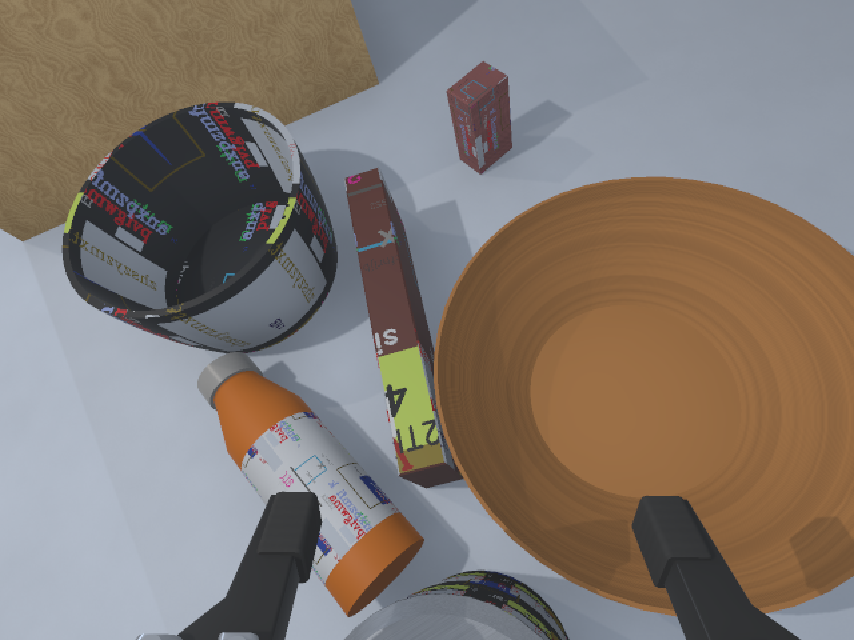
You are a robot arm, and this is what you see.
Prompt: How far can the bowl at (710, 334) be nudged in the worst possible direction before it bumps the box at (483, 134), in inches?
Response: 2.9 in

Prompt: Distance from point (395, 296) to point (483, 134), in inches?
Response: 4.8 in

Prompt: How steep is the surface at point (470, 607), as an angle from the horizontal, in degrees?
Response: 46 deg

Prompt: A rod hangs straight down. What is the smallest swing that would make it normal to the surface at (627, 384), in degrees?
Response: 0 deg

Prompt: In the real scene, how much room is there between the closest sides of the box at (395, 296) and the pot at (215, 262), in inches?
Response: 0.6 in

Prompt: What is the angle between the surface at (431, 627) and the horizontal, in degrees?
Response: 0 deg

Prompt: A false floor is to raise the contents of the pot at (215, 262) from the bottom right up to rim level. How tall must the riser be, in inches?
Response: 2.9 in

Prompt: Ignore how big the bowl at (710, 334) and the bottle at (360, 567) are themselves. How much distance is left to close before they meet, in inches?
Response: 1.5 in

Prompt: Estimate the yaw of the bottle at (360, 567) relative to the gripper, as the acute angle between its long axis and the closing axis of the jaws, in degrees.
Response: 45 deg

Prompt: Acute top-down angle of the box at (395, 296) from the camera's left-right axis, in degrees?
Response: 78 deg

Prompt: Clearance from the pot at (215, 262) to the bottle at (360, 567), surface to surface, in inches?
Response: 0.2 in

